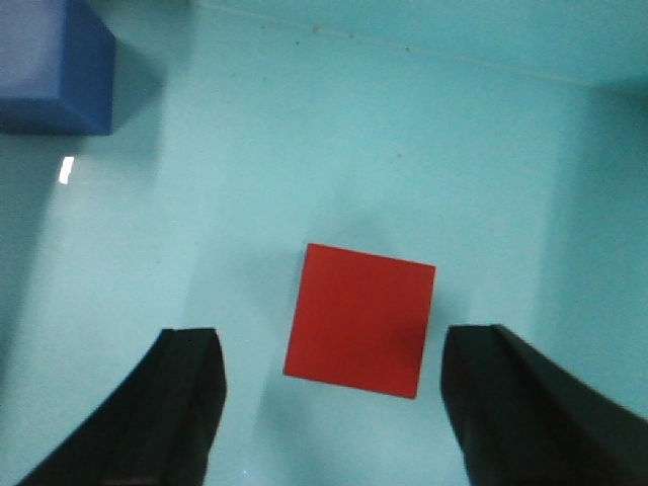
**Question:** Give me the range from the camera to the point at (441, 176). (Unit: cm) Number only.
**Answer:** 18.1

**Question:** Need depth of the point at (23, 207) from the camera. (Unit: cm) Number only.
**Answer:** 17.1

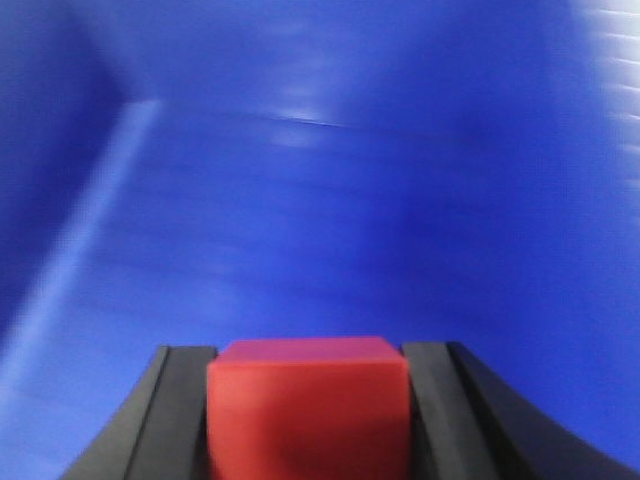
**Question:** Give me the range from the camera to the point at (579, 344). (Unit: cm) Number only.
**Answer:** 27.1

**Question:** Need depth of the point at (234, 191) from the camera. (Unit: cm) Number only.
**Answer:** 42.0

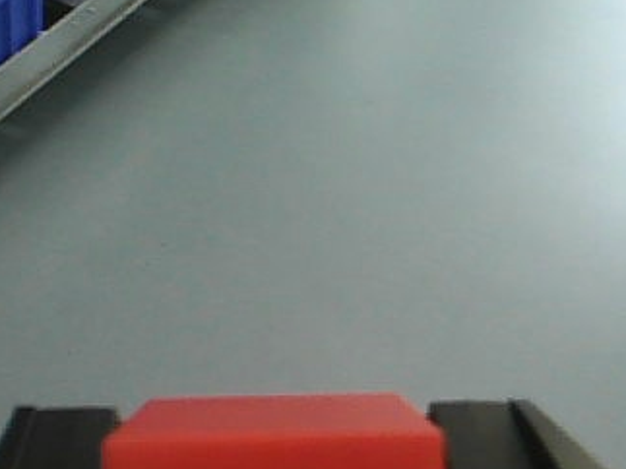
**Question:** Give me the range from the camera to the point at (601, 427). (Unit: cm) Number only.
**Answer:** 130.6

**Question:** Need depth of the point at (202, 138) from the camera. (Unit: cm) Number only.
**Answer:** 176.9

